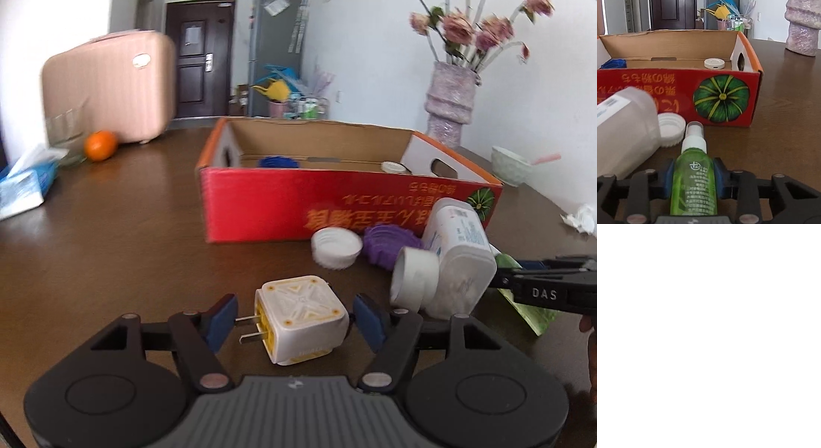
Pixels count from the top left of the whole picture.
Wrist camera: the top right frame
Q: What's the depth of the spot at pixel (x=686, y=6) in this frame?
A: I'd estimate 415.9 cm.
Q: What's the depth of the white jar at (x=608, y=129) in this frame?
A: I'd estimate 12.6 cm.
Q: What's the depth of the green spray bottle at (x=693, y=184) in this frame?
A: I'd estimate 10.9 cm.
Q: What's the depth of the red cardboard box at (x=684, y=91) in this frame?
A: I'd estimate 19.6 cm.
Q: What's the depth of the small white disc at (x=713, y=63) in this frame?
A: I'd estimate 36.6 cm.
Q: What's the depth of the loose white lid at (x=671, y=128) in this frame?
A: I'd estimate 19.0 cm.
